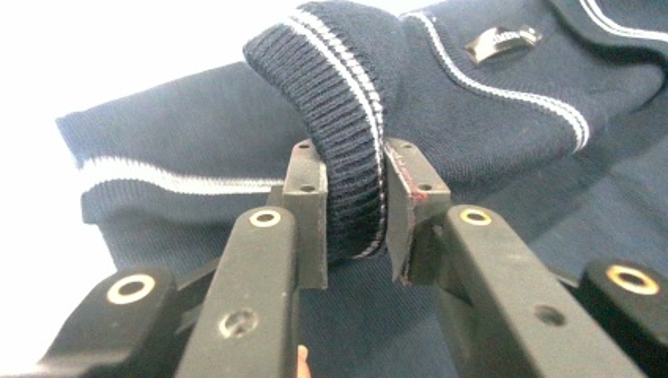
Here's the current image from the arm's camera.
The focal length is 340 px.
Comparing point (x=18, y=232) with point (x=33, y=30), the nearer to the camera is point (x=18, y=232).
A straight line from point (x=84, y=284) to point (x=96, y=24) would be 8.0 in long.
Seen from the camera, point (x=79, y=62) lies at a depth of 8.9 in.
The camera sees point (x=267, y=49) at a depth of 4.2 in.
Between point (x=96, y=24) and point (x=66, y=216), the lens is nearest to point (x=66, y=216).
